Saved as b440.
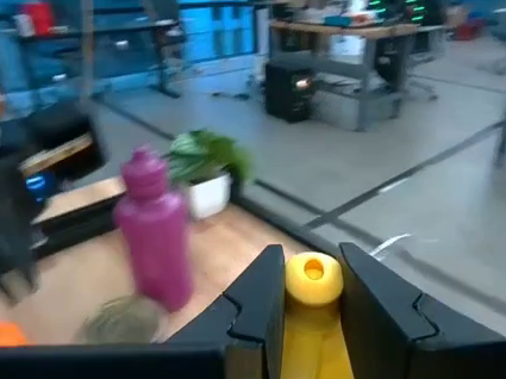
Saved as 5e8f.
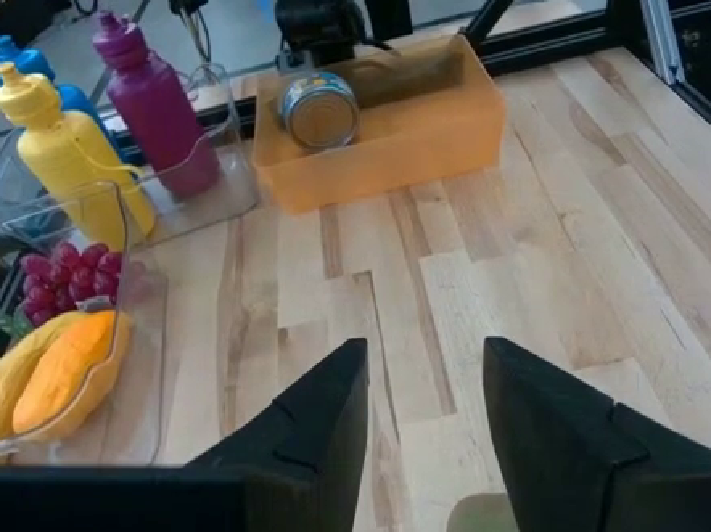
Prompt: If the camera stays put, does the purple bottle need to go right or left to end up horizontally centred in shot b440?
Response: right

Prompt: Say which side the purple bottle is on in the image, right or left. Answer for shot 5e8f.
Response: left

